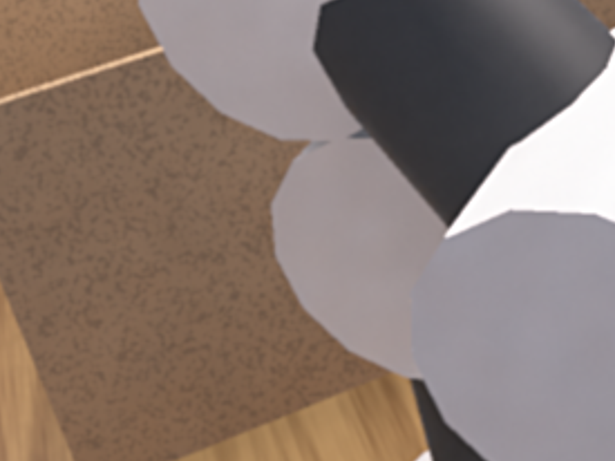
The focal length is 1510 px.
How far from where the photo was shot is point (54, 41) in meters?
1.118

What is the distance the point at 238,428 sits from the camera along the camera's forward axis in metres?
0.824

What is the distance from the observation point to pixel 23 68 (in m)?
1.121

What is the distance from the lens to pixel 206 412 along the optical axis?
814 mm

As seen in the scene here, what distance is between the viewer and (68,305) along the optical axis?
76.5cm
